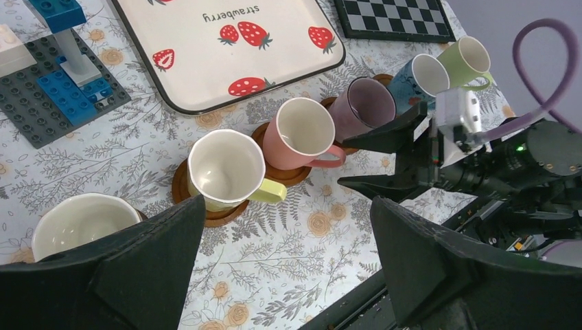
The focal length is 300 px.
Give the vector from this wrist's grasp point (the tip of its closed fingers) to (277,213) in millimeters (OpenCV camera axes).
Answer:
(-20, 50, 300)

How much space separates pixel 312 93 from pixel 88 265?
505mm

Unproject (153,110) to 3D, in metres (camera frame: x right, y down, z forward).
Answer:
(-0.202, -0.084, 0.426)

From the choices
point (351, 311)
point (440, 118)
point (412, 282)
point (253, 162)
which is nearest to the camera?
point (412, 282)

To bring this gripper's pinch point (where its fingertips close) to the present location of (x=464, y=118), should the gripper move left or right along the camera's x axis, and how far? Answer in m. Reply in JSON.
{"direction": "right", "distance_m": 0.159}

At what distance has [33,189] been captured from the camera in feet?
1.146

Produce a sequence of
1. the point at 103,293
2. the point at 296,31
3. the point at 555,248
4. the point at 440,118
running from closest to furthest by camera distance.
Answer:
the point at 103,293 → the point at 440,118 → the point at 296,31 → the point at 555,248

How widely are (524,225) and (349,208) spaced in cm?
37.0

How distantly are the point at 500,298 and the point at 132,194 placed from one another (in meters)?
0.413

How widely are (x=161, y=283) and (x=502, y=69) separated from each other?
971 mm

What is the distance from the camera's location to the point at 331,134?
15.31 inches

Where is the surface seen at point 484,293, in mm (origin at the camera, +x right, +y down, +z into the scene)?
(43, 28, 66)

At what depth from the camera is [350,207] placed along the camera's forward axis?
0.498 metres

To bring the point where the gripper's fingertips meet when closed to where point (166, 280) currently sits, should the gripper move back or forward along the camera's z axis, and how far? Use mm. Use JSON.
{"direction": "back", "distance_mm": 48}

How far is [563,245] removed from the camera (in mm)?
654

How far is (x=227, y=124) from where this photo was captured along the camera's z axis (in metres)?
0.461

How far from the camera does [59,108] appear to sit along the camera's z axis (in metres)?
0.357

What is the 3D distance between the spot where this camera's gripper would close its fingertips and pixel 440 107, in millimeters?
212

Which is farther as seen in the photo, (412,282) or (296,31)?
(296,31)

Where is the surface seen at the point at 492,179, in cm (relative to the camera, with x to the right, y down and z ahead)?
(22.8, 1.3, 33.3)

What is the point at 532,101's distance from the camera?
0.758m

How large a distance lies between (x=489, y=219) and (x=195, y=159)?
0.579m

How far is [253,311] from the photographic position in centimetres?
39.8

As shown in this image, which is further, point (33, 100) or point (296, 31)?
point (296, 31)

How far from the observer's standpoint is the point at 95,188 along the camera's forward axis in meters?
0.373

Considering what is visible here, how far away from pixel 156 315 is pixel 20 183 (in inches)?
14.88

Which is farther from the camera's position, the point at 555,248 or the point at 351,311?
the point at 555,248
